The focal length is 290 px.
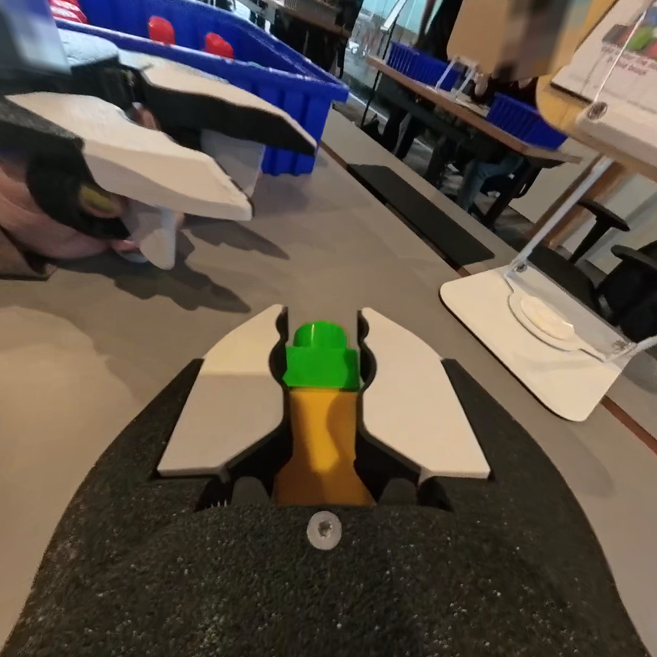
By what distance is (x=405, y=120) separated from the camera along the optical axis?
2.319 metres

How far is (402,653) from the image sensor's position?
0.037 meters

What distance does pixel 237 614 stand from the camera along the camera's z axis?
0.039 metres

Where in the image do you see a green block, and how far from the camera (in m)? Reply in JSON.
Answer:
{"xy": [319, 363], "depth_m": 0.113}

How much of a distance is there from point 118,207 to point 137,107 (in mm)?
70

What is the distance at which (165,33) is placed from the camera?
34.7 centimetres

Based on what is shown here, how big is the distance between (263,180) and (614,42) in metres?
0.329

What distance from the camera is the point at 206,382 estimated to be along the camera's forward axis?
0.083 metres

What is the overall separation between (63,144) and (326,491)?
14.8 cm

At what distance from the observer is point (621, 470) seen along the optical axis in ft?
0.736

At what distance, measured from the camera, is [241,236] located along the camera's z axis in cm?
26.6

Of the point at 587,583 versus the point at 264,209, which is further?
the point at 264,209

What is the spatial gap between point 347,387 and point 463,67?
215.1 cm

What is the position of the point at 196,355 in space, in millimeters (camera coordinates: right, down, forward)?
(-82, 16, 178)

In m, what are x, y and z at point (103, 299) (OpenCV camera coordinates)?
(-0.143, -0.019, 0.182)

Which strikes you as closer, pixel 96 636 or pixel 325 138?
pixel 96 636

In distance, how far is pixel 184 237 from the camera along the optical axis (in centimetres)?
24.2

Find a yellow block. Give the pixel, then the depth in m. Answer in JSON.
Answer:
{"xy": [316, 434], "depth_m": 0.106}

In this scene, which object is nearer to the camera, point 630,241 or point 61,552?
point 61,552

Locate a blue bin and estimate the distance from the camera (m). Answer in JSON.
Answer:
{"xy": [297, 91], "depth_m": 0.303}
